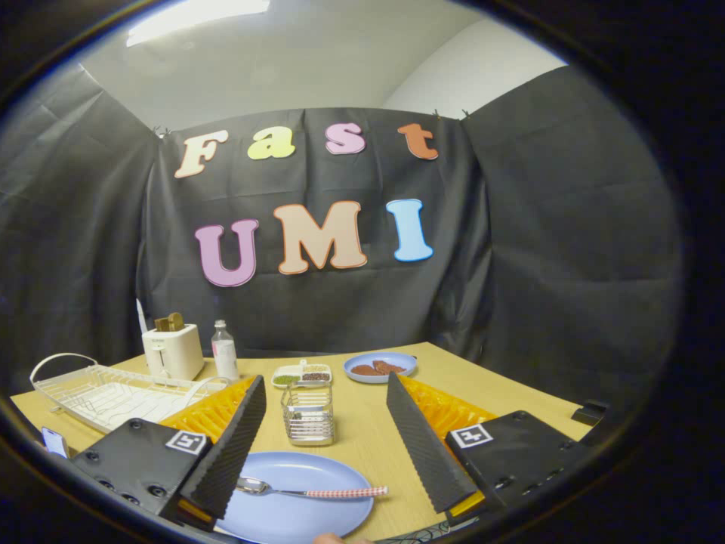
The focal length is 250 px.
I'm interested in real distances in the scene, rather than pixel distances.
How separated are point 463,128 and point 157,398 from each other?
1891 millimetres

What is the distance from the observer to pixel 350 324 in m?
0.976

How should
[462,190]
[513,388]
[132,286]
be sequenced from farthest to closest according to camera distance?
[462,190] → [132,286] → [513,388]

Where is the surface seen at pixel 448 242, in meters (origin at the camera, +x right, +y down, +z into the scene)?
(0.376, -0.146, 1.028)

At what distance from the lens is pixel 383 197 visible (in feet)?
3.478

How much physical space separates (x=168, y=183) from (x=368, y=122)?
109.6cm

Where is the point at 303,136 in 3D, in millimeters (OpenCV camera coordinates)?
(-267, -783, 1037)

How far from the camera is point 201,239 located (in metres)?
0.890

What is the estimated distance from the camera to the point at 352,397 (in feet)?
1.555

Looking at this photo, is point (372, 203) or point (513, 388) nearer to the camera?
point (513, 388)

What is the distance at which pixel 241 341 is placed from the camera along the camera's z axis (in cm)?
88.9

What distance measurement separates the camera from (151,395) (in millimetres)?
335

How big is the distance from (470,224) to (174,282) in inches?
54.13

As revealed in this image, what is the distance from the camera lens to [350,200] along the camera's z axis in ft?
3.392

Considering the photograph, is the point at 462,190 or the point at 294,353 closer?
the point at 294,353

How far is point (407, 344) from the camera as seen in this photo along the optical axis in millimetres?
950

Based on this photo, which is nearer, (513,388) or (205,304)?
(513,388)

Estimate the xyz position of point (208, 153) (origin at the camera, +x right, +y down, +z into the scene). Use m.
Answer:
(-0.741, -0.706, 0.924)

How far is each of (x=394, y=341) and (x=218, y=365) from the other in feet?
2.190

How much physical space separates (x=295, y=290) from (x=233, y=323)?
0.307 m

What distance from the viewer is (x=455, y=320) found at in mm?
992

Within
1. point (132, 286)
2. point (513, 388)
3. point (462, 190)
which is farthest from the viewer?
point (462, 190)

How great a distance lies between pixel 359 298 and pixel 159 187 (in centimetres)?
113.4
